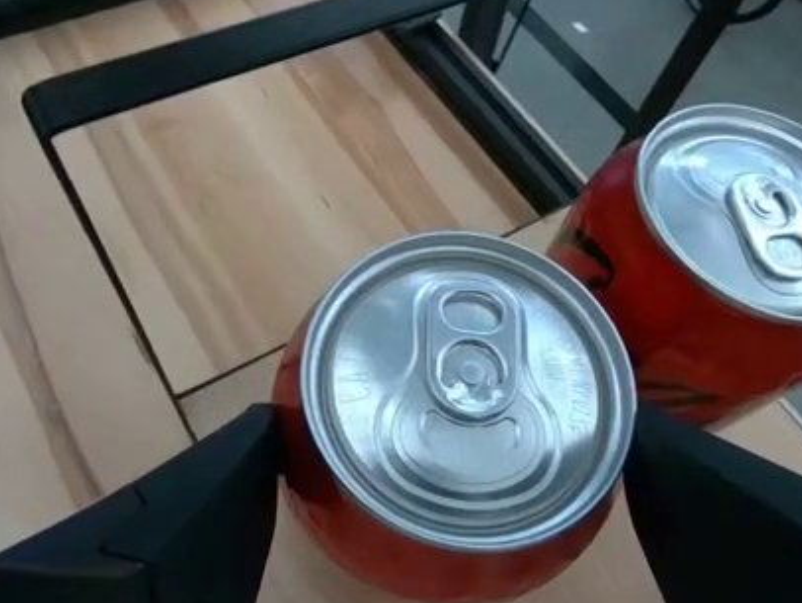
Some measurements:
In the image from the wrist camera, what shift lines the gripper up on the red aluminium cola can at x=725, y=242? right 5.2 cm; up 2.6 cm
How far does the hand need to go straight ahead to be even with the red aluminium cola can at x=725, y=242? about 2.4 cm
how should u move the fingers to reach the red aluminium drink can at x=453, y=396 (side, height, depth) left 0.2 cm; up 1.0 cm; back 0.8 cm
